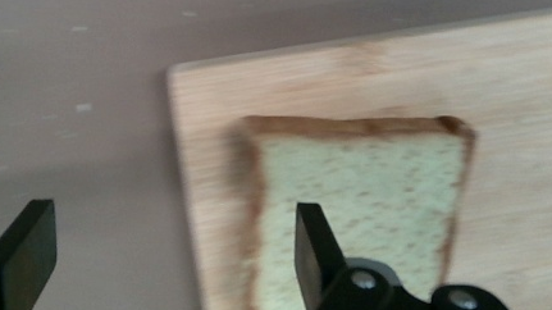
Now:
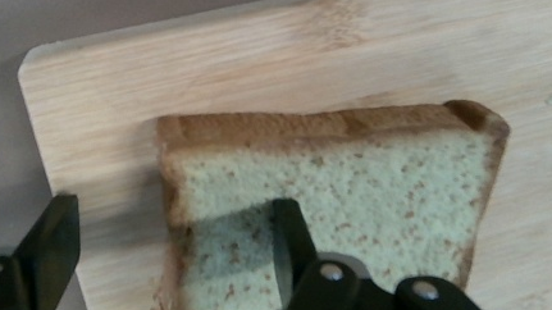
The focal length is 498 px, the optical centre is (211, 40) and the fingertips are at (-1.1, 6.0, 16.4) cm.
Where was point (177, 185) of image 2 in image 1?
[257, 156]
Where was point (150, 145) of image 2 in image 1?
[243, 129]
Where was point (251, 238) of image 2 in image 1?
[302, 196]
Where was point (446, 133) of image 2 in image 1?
[432, 135]
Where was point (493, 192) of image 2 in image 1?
[473, 182]
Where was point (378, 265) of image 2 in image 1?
[388, 224]
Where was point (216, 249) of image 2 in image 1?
[280, 201]
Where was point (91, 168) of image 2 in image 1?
[208, 140]
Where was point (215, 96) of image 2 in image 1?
[286, 100]
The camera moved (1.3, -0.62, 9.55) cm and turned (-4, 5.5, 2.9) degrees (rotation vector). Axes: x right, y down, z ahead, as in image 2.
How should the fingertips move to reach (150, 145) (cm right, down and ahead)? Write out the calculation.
Same point in image 1: (243, 129)
Lens distortion: small
Without the rotation = (243, 129) rotated by (4, -5.5, -2.9) degrees = (199, 93)
Shift in y = 93 − 145 = -52 px
Pixels from centre = 93 − 40 = 53 px
Depth = (focal length × move down − pixels from centre × move ahead) ÷ shift = (498 × (-0.62) − 53 × 9.55) ÷ (-52) = (-308.76 − 506.15) ÷ (-52) = -814.91 ÷ (-52) = 15.7 cm
Right of the camera = (x − centre x) × depth ÷ focal length = (150 − 211) × 15.7 ÷ 498 = -1.9 cm
Down from the camera = (y − centre y) × depth ÷ focal length = (145 − 40) × 15.7 ÷ 498 = 3.3 cm
From the fingertips = (right, down, depth) − fingertips = (-1.9, 3.3, 15.7) − (-1.1, 6.0, 16.4) = (-0.8, -2.7, -0.7) cm
Between the fingers? no
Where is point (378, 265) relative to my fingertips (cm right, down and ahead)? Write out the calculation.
Same point in image 1: (388, 224)
Lens distortion: small
Without the rotation = (388, 224) rotated by (4, -5.5, -2.9) degrees = (340, 173)
Shift in y = 173 − 265 = -92 px
Pixels from centre = 173 − 40 = 133 px
Depth = (focal length × move down − pixels from centre × move ahead) ÷ shift = (498 × (-0.62) − 133 × 9.55) ÷ (-92) = (-308.76 − 1270.15) ÷ (-92) = -1578.91 ÷ (-92) = 17.2 cm
Right of the camera = (x − centre x) × depth ÷ focal length = (378 − 211) × 17.2 ÷ 498 = 5.8 cm
Down from the camera = (y − centre y) × depth ÷ focal length = (265 − 40) × 17.2 ÷ 498 = 7.8 cm
From the fingertips = (right, down, depth) − fingertips = (5.8, 7.8, 17.2) − (-1.1, 6.0, 16.4) = (6.9, 1.8, 0.8) cm
Between the fingers? no
